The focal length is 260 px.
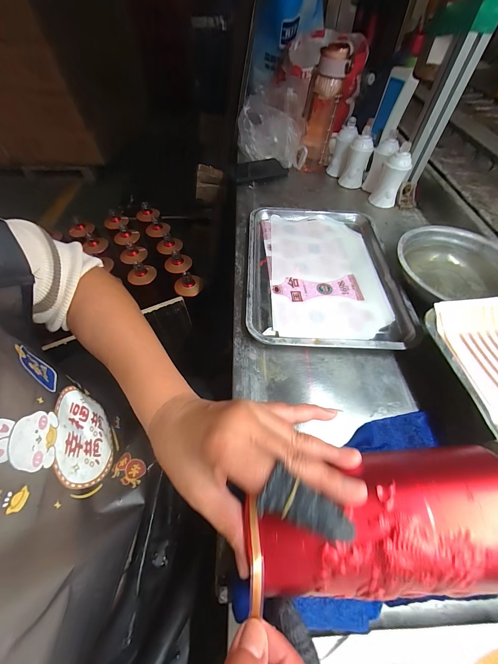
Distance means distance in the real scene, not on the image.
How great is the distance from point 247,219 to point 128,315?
0.36m

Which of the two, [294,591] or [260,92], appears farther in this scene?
[260,92]

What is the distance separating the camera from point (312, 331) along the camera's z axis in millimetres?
393

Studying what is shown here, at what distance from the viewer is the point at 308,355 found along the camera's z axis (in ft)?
1.20

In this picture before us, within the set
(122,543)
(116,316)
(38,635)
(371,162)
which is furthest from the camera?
(371,162)

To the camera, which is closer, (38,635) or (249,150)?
(38,635)

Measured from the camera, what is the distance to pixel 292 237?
52.2 cm

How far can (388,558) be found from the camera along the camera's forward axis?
0.15 meters

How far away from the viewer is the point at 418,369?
376 millimetres

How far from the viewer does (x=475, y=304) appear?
0.34 meters

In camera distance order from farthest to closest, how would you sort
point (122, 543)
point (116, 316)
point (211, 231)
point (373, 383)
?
point (211, 231) → point (373, 383) → point (116, 316) → point (122, 543)

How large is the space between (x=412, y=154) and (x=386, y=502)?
2.249ft

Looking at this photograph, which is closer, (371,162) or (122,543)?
(122,543)

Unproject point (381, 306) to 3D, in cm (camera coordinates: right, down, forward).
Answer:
(21.5, -4.2, 41.9)

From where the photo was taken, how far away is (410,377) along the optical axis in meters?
0.38

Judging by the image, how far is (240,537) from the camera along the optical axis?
171 mm

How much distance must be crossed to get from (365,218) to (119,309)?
0.51 meters

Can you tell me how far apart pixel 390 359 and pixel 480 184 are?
0.61m

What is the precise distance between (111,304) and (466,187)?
838mm

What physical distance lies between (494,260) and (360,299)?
253 mm

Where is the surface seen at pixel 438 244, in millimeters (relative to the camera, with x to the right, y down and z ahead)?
(345, -160, 471)

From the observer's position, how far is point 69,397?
22.8 cm

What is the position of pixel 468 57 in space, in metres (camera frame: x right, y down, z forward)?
(0.369, -0.463, 0.435)
